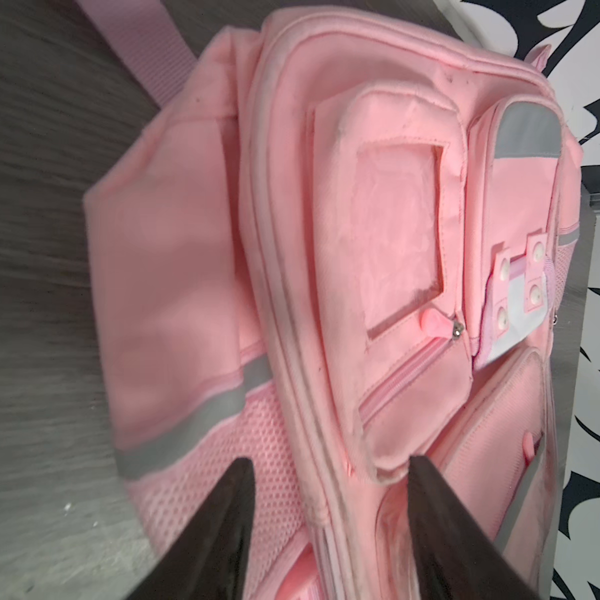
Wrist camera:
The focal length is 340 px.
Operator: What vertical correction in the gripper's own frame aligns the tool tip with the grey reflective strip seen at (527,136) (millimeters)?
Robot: Move 74mm up.
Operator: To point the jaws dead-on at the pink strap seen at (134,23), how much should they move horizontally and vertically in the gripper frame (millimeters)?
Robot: Move the gripper 70mm left and 114mm up.
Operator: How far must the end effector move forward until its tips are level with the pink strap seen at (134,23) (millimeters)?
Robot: That'd be 92mm.
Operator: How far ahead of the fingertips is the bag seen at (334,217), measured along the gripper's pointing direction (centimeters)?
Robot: 4.0cm from the fingertips.
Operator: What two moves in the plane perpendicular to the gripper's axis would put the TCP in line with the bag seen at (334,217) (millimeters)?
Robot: You'd move 3mm right and 59mm up.
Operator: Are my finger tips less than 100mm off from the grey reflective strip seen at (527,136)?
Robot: No.
